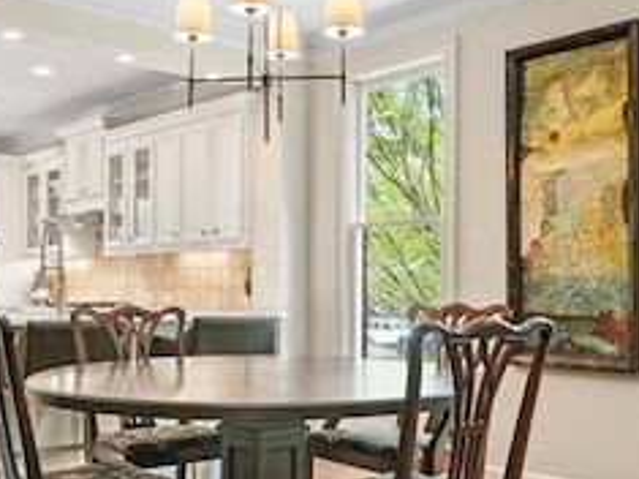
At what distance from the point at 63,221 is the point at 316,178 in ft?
10.5

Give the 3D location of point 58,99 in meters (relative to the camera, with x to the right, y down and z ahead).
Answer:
(-2.18, -1.16, 7.52)

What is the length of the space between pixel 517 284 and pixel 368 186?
1.29m

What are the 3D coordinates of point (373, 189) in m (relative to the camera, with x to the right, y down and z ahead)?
(0.33, -0.30, 5.45)

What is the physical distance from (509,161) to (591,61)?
2.04 ft

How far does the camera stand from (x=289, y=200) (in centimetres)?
561

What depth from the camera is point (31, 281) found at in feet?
28.3

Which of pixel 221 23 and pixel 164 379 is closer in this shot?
pixel 164 379

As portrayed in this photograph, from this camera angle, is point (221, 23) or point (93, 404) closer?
point (93, 404)

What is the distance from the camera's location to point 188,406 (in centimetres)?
222

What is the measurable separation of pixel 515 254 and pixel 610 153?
688mm

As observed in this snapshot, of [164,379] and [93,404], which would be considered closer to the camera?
[93,404]

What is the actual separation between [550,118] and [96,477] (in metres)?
2.93

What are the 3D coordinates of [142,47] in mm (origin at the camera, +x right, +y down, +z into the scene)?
(-989, -1066, 5064)

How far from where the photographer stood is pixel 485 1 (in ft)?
15.6

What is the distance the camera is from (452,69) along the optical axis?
16.2ft

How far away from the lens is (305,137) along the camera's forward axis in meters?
5.72

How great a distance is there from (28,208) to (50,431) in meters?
4.41

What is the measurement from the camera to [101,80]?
22.2 ft

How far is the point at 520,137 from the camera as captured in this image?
15.0 feet

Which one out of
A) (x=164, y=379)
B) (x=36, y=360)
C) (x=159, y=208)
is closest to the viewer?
(x=164, y=379)

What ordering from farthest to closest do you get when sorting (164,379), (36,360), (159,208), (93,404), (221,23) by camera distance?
(159,208) > (221,23) > (36,360) > (164,379) > (93,404)

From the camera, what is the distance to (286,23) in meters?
3.20
